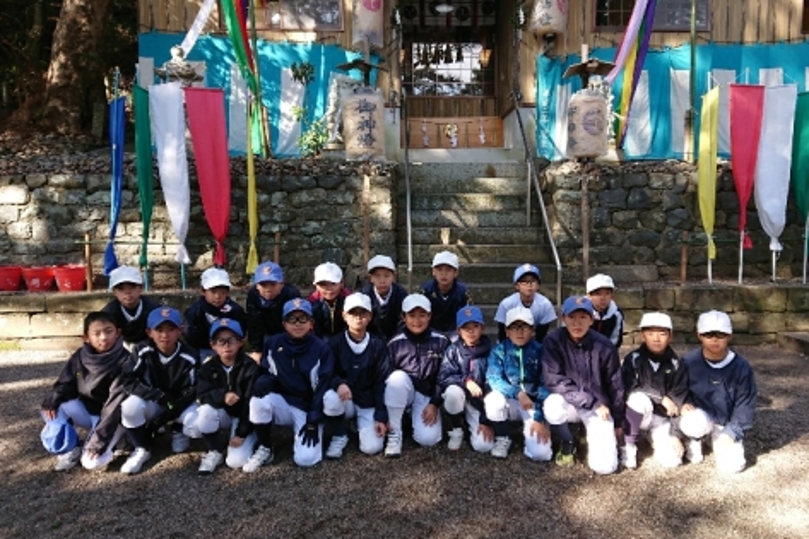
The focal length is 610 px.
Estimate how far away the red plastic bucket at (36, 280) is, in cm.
617.6
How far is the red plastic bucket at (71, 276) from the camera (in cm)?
615.6
